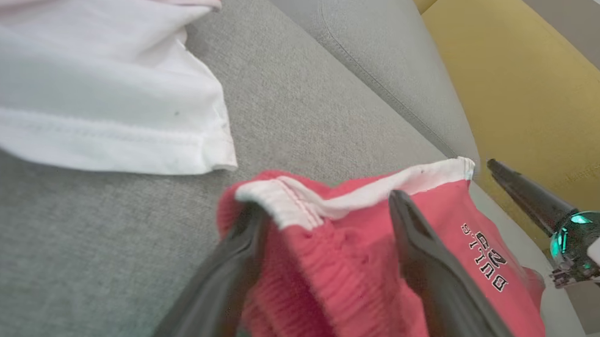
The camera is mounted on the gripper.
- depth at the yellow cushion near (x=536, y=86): 73 centimeters
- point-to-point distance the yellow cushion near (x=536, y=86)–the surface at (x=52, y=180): 98 centimeters
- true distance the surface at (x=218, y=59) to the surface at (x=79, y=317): 14 centimeters
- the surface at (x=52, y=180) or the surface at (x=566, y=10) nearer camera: The surface at (x=52, y=180)
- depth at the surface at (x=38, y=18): 10 centimeters
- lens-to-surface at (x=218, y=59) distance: 18 centimeters
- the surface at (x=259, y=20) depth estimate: 24 centimeters
